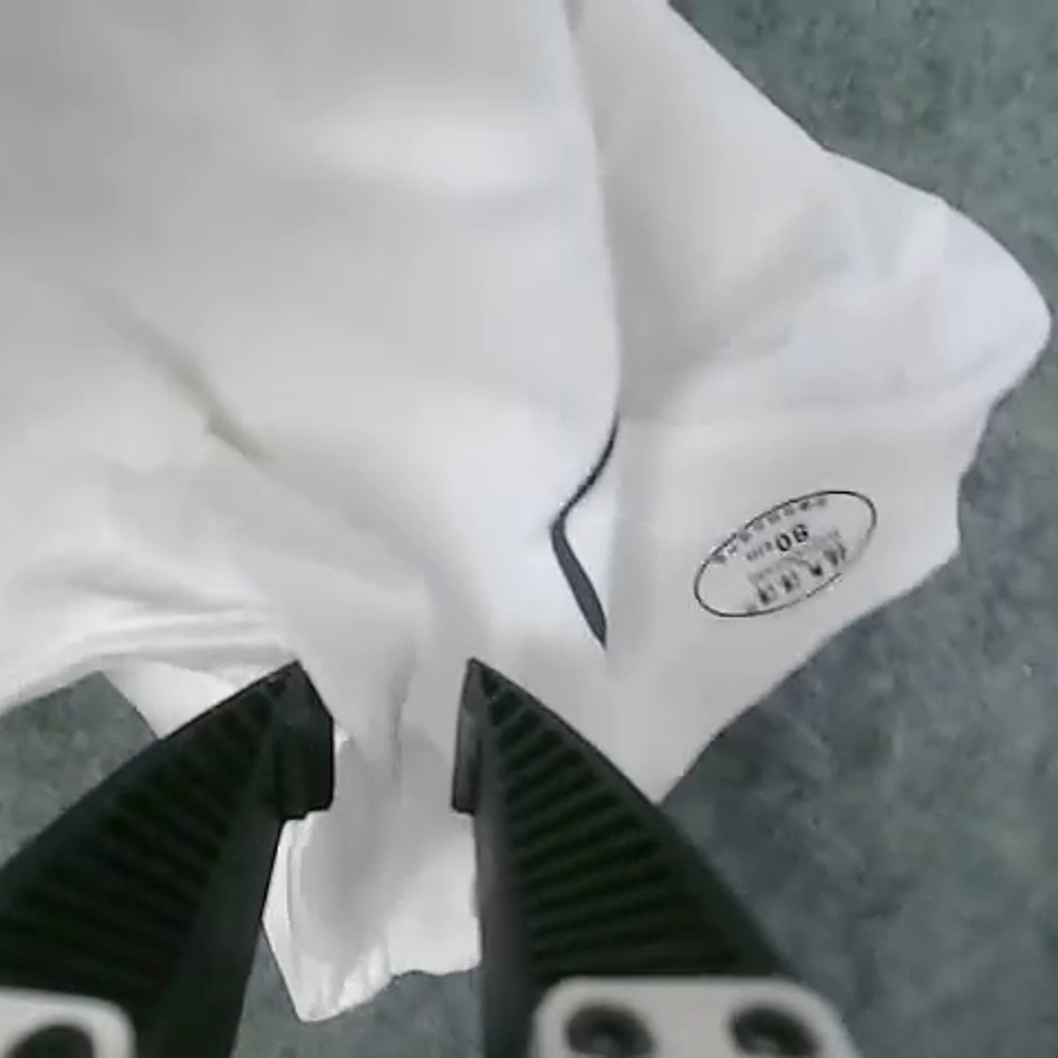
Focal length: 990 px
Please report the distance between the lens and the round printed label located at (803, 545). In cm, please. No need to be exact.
16

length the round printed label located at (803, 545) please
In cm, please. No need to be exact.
3

